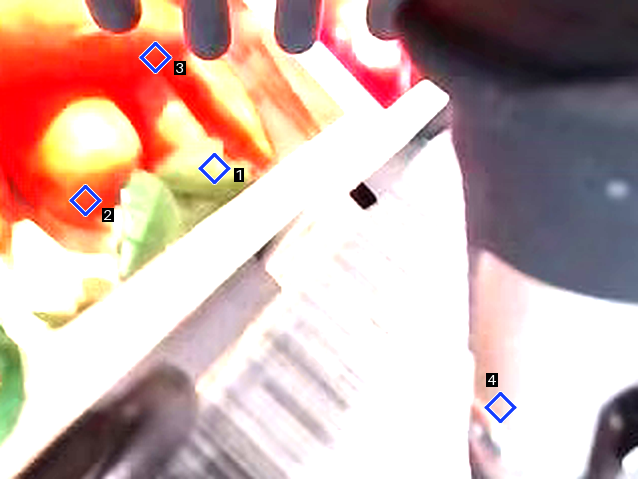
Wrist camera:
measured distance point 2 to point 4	17.9 cm
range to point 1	22.8 cm
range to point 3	23.4 cm
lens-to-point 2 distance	22.3 cm
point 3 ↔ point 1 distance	5.2 cm
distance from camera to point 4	9.0 cm
